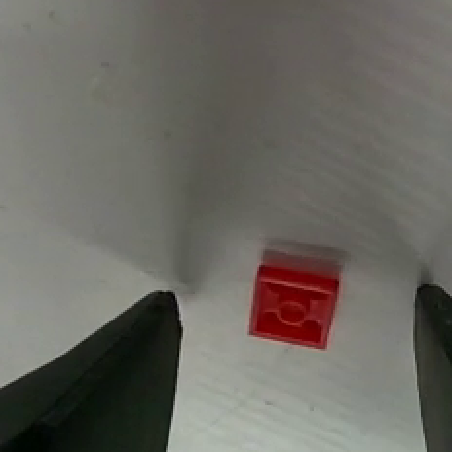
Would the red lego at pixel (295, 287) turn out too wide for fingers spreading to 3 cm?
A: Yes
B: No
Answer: B
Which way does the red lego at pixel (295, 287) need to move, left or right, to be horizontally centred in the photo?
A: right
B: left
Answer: B
